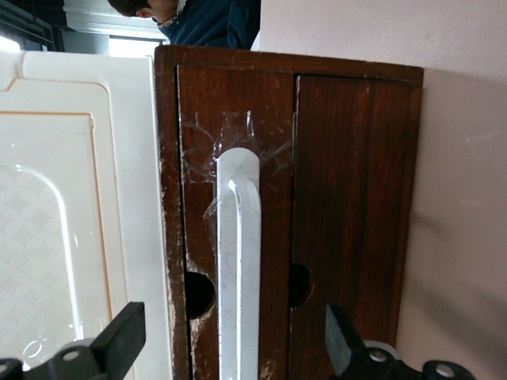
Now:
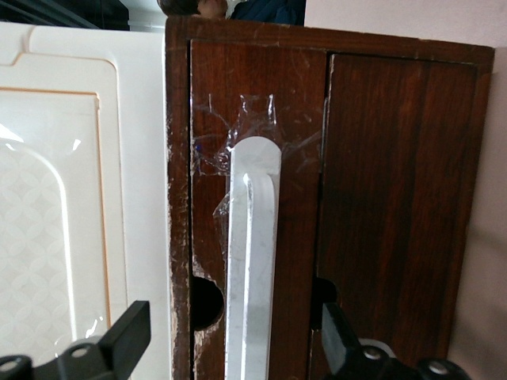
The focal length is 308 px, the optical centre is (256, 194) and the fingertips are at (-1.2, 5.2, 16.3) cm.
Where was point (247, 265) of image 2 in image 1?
[238, 258]
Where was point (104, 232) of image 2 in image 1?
[103, 239]
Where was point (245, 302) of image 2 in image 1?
[238, 289]
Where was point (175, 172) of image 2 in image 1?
[168, 181]
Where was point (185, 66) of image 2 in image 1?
[173, 88]
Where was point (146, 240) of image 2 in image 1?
[143, 243]
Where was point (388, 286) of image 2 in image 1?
[351, 266]
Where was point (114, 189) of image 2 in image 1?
[111, 200]
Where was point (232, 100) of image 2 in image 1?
[215, 116]
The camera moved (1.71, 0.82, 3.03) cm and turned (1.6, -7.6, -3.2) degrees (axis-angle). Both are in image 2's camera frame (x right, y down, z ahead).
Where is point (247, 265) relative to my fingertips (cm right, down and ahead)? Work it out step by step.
Same point in image 1: (238, 258)
Lens distortion: small
With the camera's turn undone = (238, 258) rotated by (-1.6, 7.6, 3.2) degrees = (275, 267)
Shift in x = 275 - 247 = 28 px
Pixels from centre = 275 - 256 = 19 px
Depth = (focal length × move right - pixels from centre × move ahead) / shift = (308 × 1.71 - 19 × 3.03) / 28 = (526.68 - 57.57) / 28 = 469.11 / 28 = 16.8 cm
Right of the camera = (x - centre x) × depth / focal length = (247 - 256) × 16.8 / 308 = -0.5 cm
Down from the camera = (y - centre y) × depth / focal length = (265 - 194) × 16.8 / 308 = 3.9 cm
Offset = (right, down, depth) - fingertips = (-0.5, 3.9, 16.8) - (-1.2, 5.2, 16.3) = (0.7, -1.3, 0.5) cm
Between the fingers? maybe
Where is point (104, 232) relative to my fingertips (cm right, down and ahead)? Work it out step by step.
Same point in image 1: (103, 239)
Lens distortion: small
With the camera's turn undone = (103, 239) rotated by (-1.6, 7.6, 3.2) degrees = (148, 238)
Shift in x = 148 - 104 = 44 px
Pixels from centre = 148 - 256 = -108 px
Depth = (focal length × move right - pixels from centre × move ahead) / shift = (308 × 1.71 - (-108) × 3.03) / 44 = (526.68 - (-327.24)) / 44 = 853.92 / 44 = 19.4 cm
Right of the camera = (x - centre x) × depth / focal length = (104 - 256) × 19.4 / 308 = -9.6 cm
Down from the camera = (y - centre y) × depth / focal length = (232 - 194) × 19.4 / 308 = 2.4 cm
Offset = (right, down, depth) - fingertips = (-9.6, 2.4, 19.4) - (-1.2, 5.2, 16.3) = (-8.4, -2.8, 3.1) cm
Between the fingers? no
